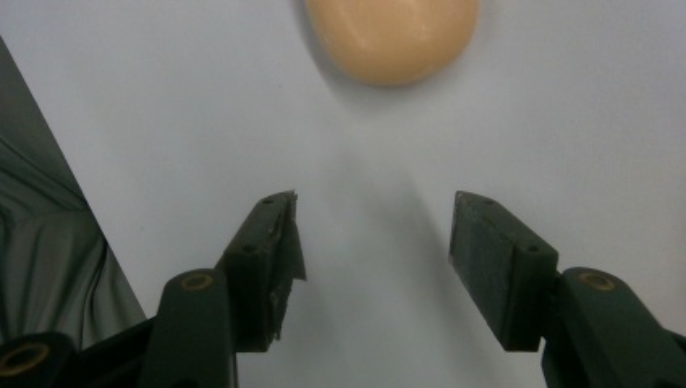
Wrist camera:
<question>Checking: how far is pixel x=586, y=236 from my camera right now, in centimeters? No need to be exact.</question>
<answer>13 centimeters</answer>
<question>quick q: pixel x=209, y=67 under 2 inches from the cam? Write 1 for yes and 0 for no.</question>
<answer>0</answer>
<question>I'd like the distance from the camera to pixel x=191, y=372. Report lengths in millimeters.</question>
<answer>47 millimeters</answer>
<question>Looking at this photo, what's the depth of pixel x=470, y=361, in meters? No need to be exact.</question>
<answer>0.14 meters</answer>
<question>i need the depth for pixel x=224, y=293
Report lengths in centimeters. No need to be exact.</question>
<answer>6 centimeters</answer>
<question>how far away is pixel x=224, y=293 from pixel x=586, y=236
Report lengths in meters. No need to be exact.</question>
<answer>0.13 meters</answer>
